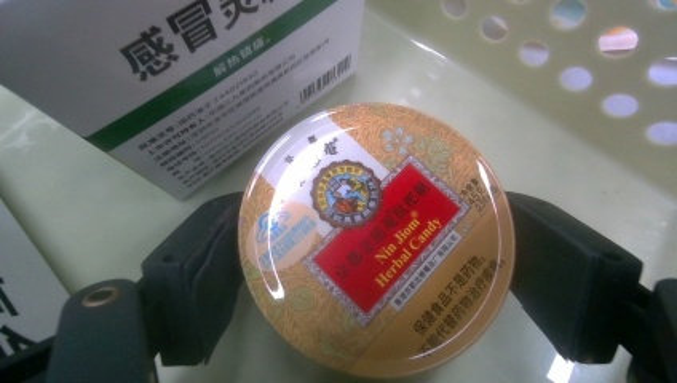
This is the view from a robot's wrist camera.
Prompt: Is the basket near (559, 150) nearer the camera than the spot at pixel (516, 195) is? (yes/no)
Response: No.

